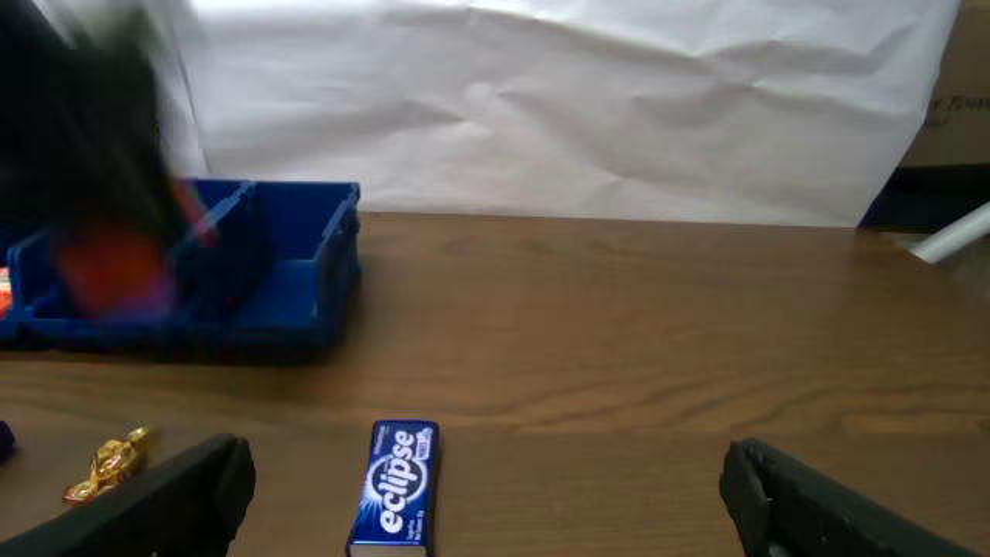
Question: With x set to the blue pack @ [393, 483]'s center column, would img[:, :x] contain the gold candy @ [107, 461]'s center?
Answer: yes

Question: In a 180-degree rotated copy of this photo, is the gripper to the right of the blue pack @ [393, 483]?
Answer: no

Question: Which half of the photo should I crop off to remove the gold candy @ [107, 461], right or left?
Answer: left

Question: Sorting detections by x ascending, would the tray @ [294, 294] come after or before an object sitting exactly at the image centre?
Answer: before

